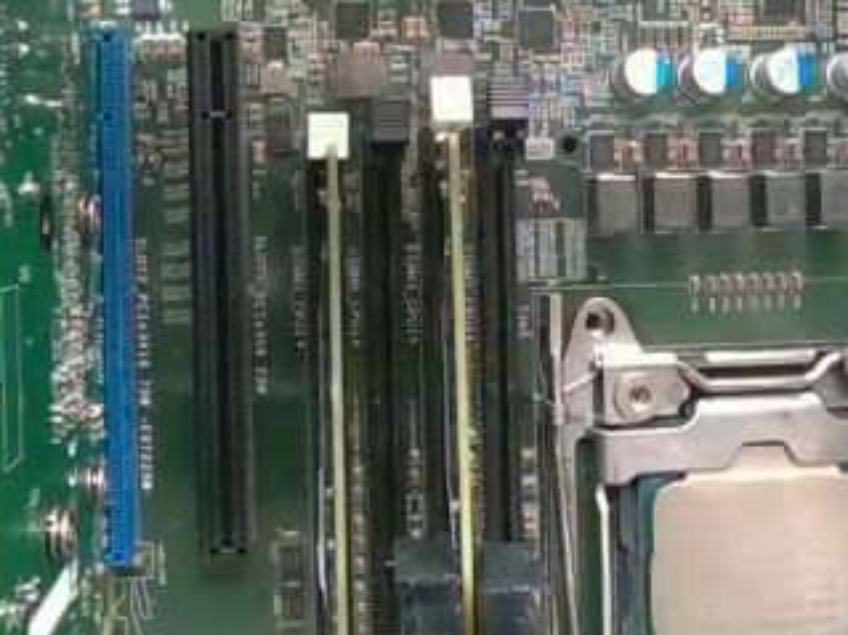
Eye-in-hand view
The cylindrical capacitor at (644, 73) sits 18.4 centimeters from the camera.
